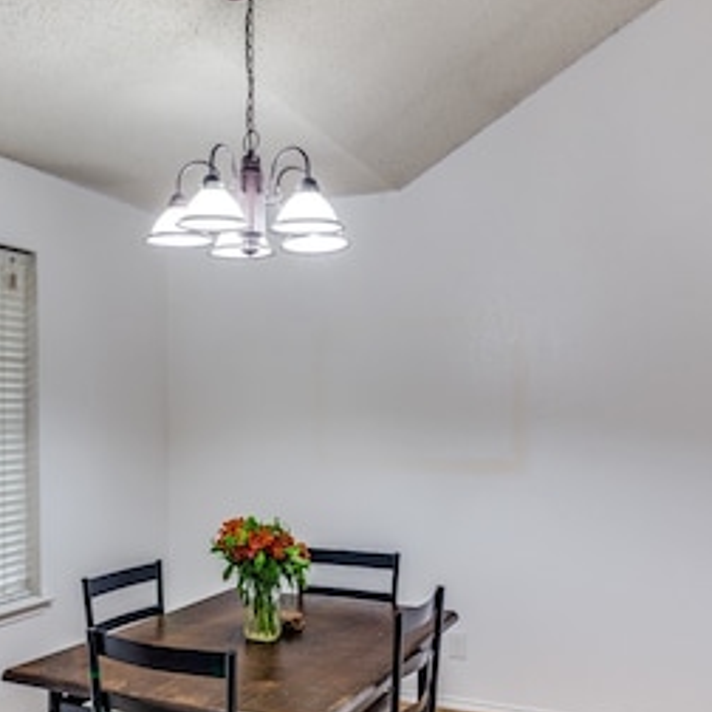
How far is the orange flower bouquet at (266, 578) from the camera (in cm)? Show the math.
Edge pixels: (256, 516), (257, 643)
Real span ≈ 36.0 cm
Span in pixels = sqrt((257 - 256)^2 + (643 - 516)^2) = 127 px
Focal length ≈ 860 px
Depth = focal length * real span / span in pixels = 860 * 36.0 / 127 = 243.8 cm
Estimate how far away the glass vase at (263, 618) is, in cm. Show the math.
Edge pixels: (263, 587), (263, 644)
Real span ≈ 16.4 cm
Span in pixels = 644 - 587 = 57 px
Depth = focal length * real span / span in pixels = 860 * 16.4 / 57 = 247.4 cm
